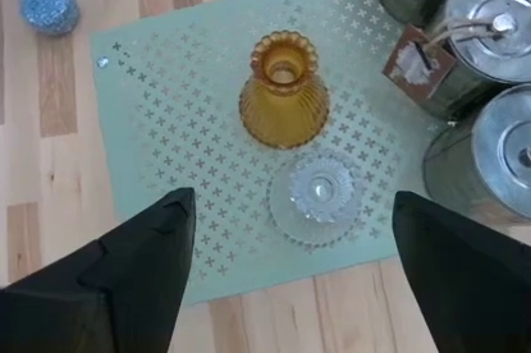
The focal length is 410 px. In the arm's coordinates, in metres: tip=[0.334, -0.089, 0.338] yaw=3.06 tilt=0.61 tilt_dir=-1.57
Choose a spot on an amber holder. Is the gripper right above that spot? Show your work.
Amber holder: at (281, 96)
Spot straight below the gripper: (286, 227)
Offset right in the picture: about -0.003 m
Offset up in the picture: about 0.073 m
Picture right, in the arm's axes = (cos(yaw), sin(yaw)) = (cos(3.06), sin(3.06)) = (-0.997, 0.082)
Picture up, in the arm's axes = (-sin(yaw), cos(yaw)) = (-0.082, -0.997)
Move = offset right * picture right + offset up * picture up = -0.003 * (-0.997, 0.082) + 0.073 * (-0.082, -0.997) = (-0.003, -0.073) m
Target = tip + move = (0.334, -0.089) + (-0.003, -0.073) = (0.331, -0.162) m
Length of the move = sqrt((-0.003)^2 + (-0.073)^2) = 0.073 m
Lined up (within 0.02 m)? 0.073 >= 0.02, so no
